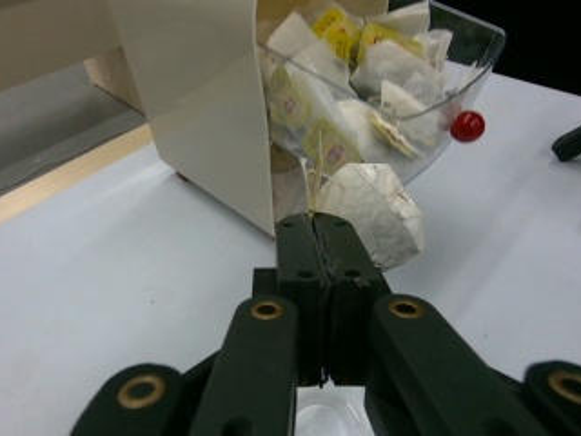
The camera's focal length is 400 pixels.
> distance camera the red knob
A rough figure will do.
0.21 meters
